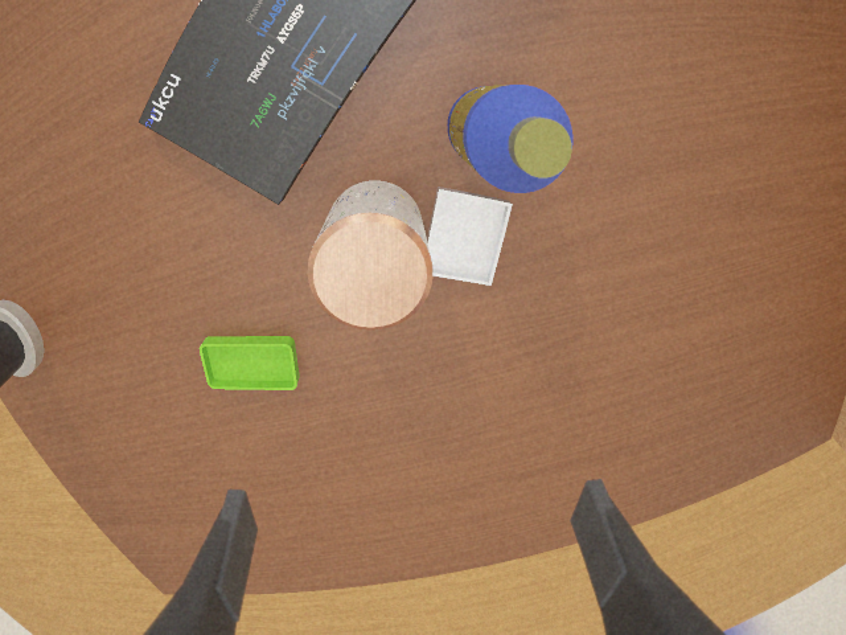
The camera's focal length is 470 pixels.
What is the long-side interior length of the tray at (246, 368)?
3.3 inches.
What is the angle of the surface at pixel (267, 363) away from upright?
90 degrees.
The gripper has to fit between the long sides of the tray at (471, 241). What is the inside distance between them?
2.1 inches.
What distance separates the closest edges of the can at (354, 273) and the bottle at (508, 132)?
1.9 inches.
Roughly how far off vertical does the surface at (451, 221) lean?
90 degrees.
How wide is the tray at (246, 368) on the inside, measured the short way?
1.7 inches.
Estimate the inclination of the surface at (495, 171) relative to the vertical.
35 degrees.
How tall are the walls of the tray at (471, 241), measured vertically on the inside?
0.3 inches.
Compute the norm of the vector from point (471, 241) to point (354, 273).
5.4 inches.
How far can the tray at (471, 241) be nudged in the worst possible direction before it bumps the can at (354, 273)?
0.2 inches.
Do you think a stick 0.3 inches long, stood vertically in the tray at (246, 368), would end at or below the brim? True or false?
True.
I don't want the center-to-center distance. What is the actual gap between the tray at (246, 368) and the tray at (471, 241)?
5.1 inches.
